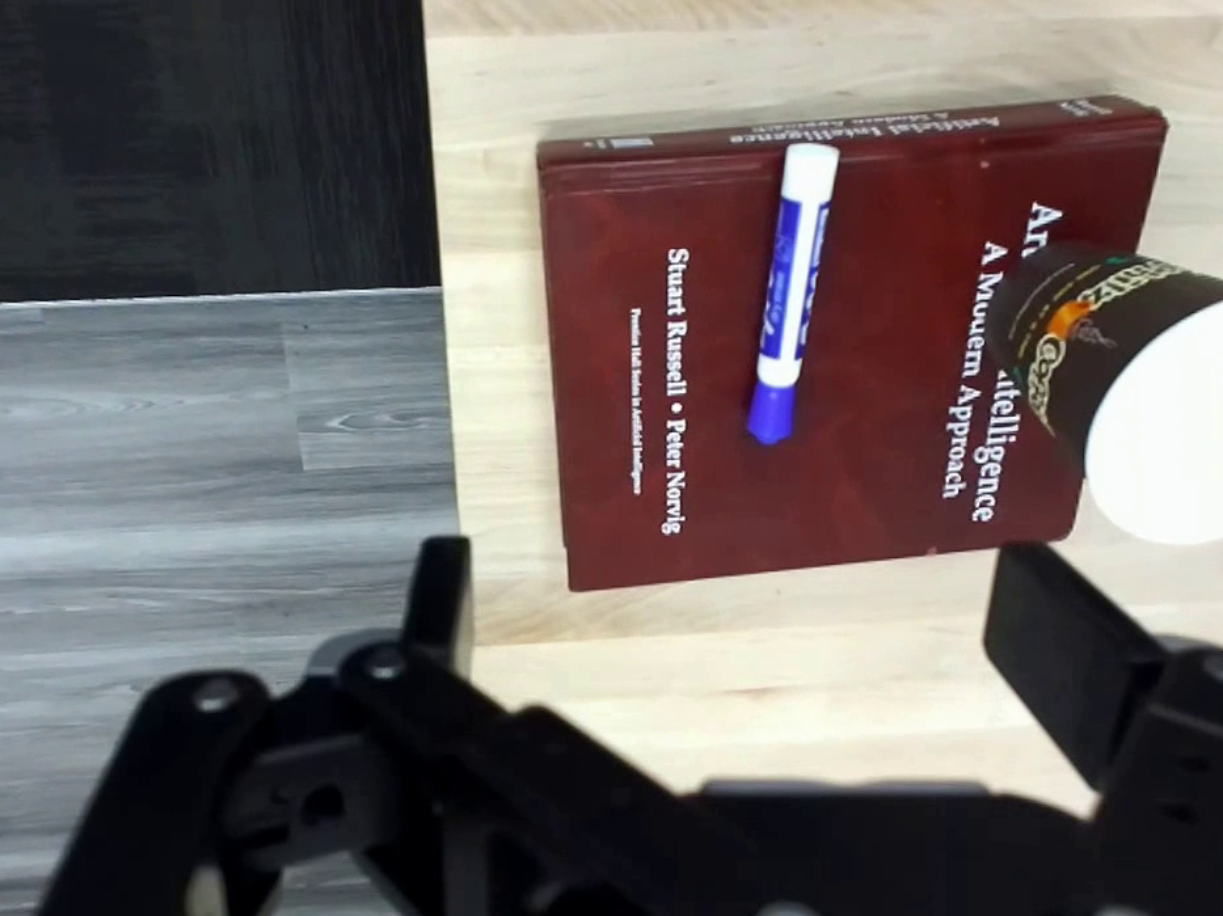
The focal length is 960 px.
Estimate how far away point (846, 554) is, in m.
0.455
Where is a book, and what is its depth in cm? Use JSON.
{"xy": [889, 353], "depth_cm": 40.5}
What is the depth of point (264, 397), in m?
1.357
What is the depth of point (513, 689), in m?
0.524
